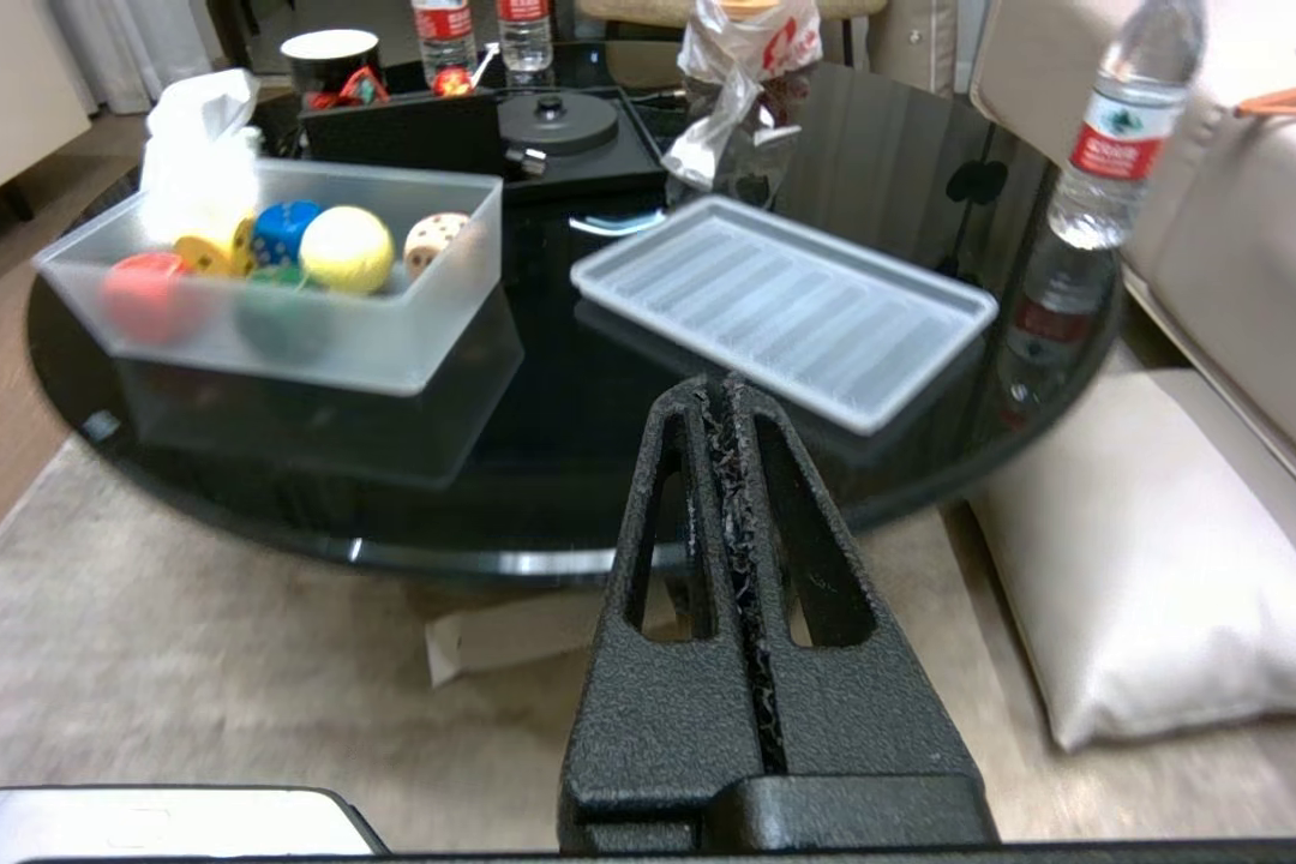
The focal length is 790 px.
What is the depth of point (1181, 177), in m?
1.007
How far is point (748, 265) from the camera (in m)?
0.610
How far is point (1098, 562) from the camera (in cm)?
76.8
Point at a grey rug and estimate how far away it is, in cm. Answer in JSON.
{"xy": [138, 652], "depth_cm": 83.2}
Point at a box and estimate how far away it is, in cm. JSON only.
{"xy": [389, 334], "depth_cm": 45.9}
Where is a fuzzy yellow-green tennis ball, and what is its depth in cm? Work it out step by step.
Location: (346, 241)
Endpoints: (303, 238), (392, 260)
Size in the image = √((392 − 303)² + (260 − 238)²) = 92 px
Real size ≈ 6.2 cm
Depth = focal length × real size ÷ size in the image = 790 × 6.2 ÷ 92 = 53.2 cm
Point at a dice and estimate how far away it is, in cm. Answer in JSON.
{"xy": [282, 223], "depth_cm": 56.8}
